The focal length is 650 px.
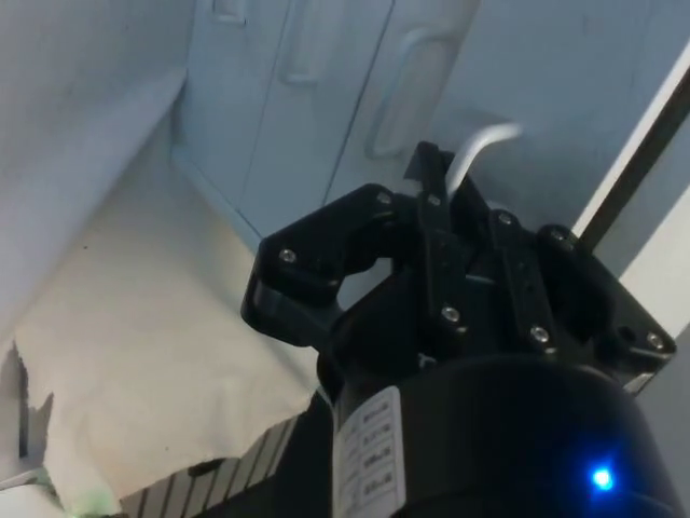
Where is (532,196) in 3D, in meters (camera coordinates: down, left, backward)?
(-0.029, -0.073, -0.261)

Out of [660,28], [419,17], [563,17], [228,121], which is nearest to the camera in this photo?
[660,28]

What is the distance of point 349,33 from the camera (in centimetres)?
35.8

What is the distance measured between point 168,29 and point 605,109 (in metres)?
0.334

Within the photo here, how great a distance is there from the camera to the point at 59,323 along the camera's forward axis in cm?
58.2

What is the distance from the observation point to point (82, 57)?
0.439m

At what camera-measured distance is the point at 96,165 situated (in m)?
0.484

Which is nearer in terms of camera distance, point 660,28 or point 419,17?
point 660,28

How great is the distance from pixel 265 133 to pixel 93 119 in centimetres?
13.1

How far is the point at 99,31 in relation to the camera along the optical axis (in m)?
0.436

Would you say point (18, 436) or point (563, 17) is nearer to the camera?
point (563, 17)

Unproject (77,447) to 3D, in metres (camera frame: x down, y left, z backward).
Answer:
(0.182, 0.278, -0.681)

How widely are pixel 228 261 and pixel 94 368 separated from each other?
168 mm

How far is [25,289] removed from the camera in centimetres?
51.7

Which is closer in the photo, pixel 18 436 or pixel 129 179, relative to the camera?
pixel 129 179

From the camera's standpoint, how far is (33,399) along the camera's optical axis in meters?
0.610

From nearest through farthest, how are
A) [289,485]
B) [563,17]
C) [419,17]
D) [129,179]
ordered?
[563,17] → [419,17] → [129,179] → [289,485]

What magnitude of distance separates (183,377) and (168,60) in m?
0.403

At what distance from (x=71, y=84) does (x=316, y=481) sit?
85.6 centimetres

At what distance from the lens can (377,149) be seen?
1.134 feet

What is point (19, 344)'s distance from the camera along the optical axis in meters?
0.561

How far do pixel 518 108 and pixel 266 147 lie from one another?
0.217 m

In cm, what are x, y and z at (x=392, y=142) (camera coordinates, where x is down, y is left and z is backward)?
(-6.7, -2.4, -34.4)
